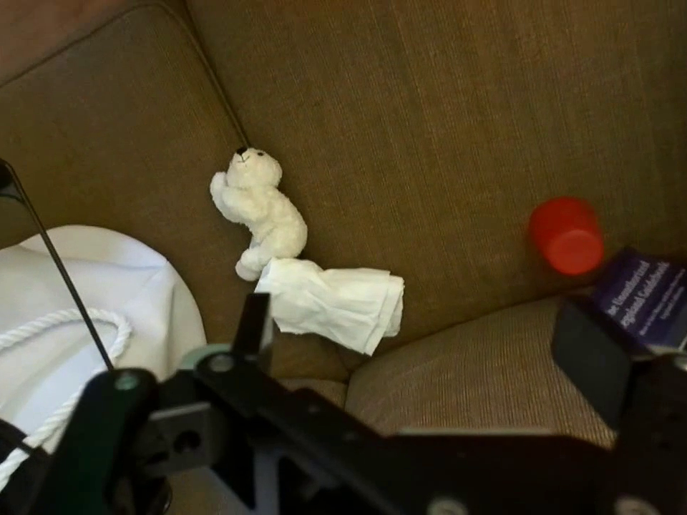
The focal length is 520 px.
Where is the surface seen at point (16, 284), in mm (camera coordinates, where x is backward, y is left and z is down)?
(-627, 406, 33)

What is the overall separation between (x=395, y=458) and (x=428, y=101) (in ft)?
1.984

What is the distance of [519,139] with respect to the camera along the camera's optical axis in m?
0.631

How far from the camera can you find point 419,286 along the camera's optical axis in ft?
2.404

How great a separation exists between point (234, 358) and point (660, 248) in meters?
0.664

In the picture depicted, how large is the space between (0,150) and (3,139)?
0.022 metres

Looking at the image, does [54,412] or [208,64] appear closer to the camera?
[54,412]

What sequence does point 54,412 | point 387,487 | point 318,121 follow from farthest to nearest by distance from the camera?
point 318,121 → point 54,412 → point 387,487

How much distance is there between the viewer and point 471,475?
8.7 centimetres

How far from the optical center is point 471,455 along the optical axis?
9.3 centimetres

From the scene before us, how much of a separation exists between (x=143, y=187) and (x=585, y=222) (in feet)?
1.942

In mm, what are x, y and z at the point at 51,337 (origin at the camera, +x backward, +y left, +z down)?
(-594, 341, 93)

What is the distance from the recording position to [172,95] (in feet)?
2.306

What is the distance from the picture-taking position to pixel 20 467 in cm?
48.2

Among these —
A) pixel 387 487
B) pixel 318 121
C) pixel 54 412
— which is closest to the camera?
pixel 387 487

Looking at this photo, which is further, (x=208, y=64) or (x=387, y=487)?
(x=208, y=64)

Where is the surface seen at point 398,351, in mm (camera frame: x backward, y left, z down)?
(-755, -78, 135)

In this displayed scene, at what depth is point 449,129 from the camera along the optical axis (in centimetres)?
64.4

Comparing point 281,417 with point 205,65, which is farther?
point 205,65

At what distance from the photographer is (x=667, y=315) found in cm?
56.5

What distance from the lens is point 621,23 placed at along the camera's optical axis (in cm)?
57.0

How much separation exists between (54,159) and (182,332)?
0.336 metres

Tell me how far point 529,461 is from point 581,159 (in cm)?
60.5
